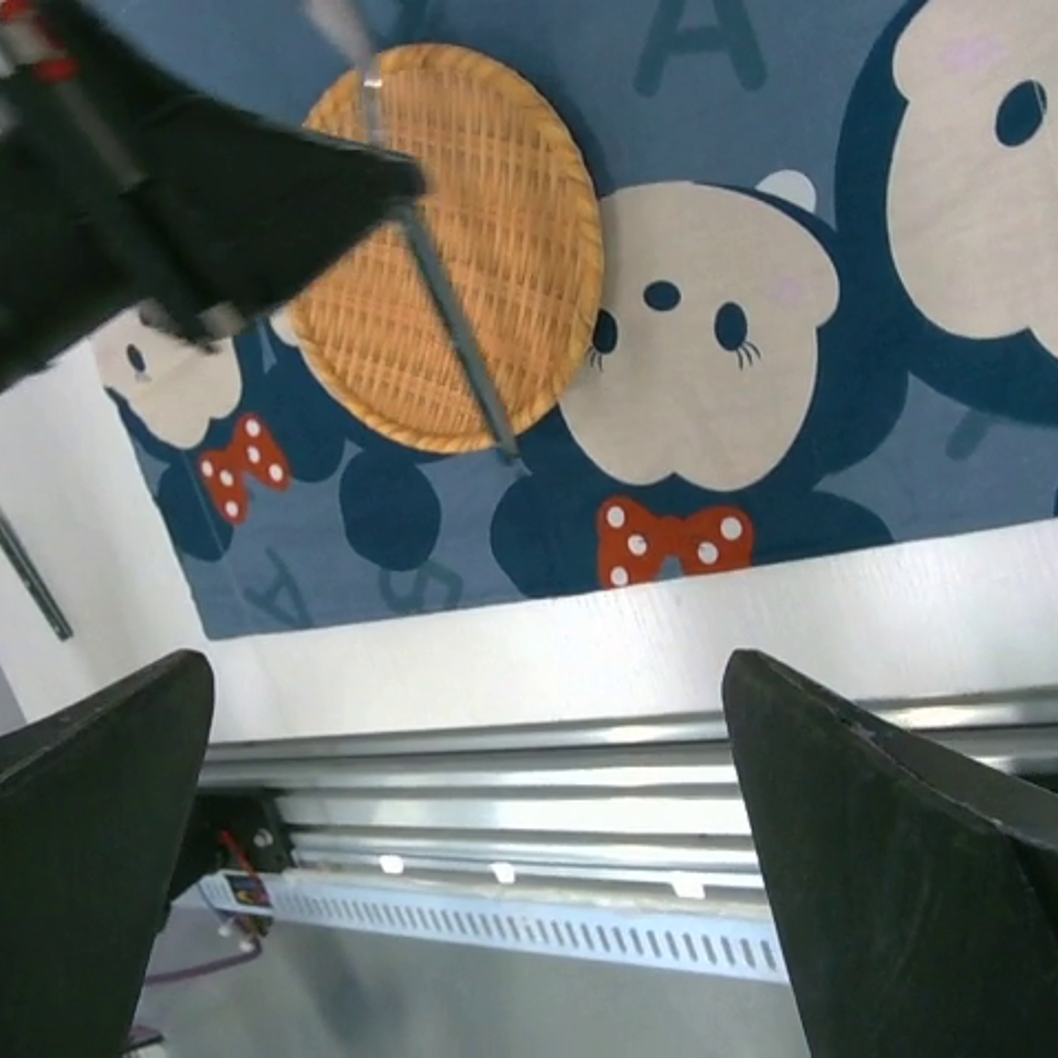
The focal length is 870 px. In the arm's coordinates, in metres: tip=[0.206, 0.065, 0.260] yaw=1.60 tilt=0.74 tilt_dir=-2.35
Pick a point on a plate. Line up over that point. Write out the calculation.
Plate: at (468, 245)
Spot straight below the gripper: (802, 402)
Error right in the image ≈ -0.155 m
Error up in the image ≈ 0.055 m
Image right, in the arm's axes = (cos(yaw), sin(yaw)) = (cos(1.60), sin(1.60)) = (-0.029, 1.000)
Image up, in the arm's axes = (-sin(yaw), cos(yaw)) = (-1.000, -0.029)
Move = error right · image right + error up · image up = -0.155 · (-0.029, 1.000) + 0.055 · (-1.000, -0.029) = (-0.051, -0.157) m
Target = tip + move = (0.206, 0.065) + (-0.051, -0.157) = (0.155, -0.092) m
Length of the move = √((-0.051)² + (-0.157)²) = 0.165 m
Lined up before moving (within 0.02 m)? 0.165 ≥ 0.02, so no
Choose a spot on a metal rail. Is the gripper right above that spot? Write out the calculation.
Metal rail: at (510, 796)
Spot straight below the gripper: (802, 402)
Error right in the image ≈ -0.137 m
Error up in the image ≈ -0.255 m
Image right, in the arm's axes = (cos(yaw), sin(yaw)) = (cos(1.60), sin(1.60)) = (-0.029, 1.000)
Image up, in the arm's axes = (-sin(yaw), cos(yaw)) = (-1.000, -0.029)
Move = error right · image right + error up · image up = -0.137 · (-0.029, 1.000) + (-0.255) · (-1.000, -0.029) = (0.259, -0.130) m
Target = tip + move = (0.206, 0.065) + (0.259, -0.130) = (0.465, -0.065) m
Length of the move = √(0.259² + (-0.130)²) = 0.290 m
Lined up (within 0.02 m)? 0.290 ≥ 0.02, so no
